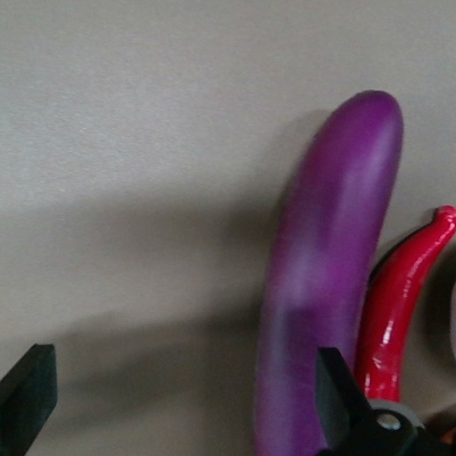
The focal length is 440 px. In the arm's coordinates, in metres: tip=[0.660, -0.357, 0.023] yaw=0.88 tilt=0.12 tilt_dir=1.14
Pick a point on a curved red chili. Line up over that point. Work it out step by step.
Curved red chili: at (396, 286)
Going straight down, the gripper lands at: (183, 325)
Gap right in the image ≈ 0.090 m
Gap up in the image ≈ 0.018 m
Image right, in the arm's axes = (cos(yaw), sin(yaw)) = (cos(0.88), sin(0.88)) = (0.637, 0.771)
Image up, in the arm's axes = (-sin(yaw), cos(yaw)) = (-0.771, 0.637)
Move = gap right × image right + gap up × image up = 0.090 × (0.637, 0.771) + 0.018 × (-0.771, 0.637) = (0.043, 0.081) m
New position = tip + move = (0.660, -0.357) + (0.043, 0.081) = (0.703, -0.276) m
Distance to move = √(0.043² + 0.081²) = 0.092 m
Lined up already (within 0.02 m)? 0.092 ≥ 0.02, so no
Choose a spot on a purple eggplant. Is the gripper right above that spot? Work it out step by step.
Purple eggplant: at (336, 207)
Going straight down, the gripper lands at: (183, 325)
Gap right in the image ≈ 0.055 m
Gap up in the image ≈ 0.054 m
Image right, in the arm's axes = (cos(yaw), sin(yaw)) = (cos(0.88), sin(0.88)) = (0.637, 0.771)
Image up, in the arm's axes = (-sin(yaw), cos(yaw)) = (-0.771, 0.637)
Move = gap right × image right + gap up × image up = 0.055 × (0.637, 0.771) + 0.054 × (-0.771, 0.637) = (-0.007, 0.077) m
New position = tip + move = (0.660, -0.357) + (-0.007, 0.077) = (0.653, -0.280) m
Distance to move = √((-0.007)² + 0.077²) = 0.077 m
Lined up (within 0.02 m)? 0.077 ≥ 0.02, so no
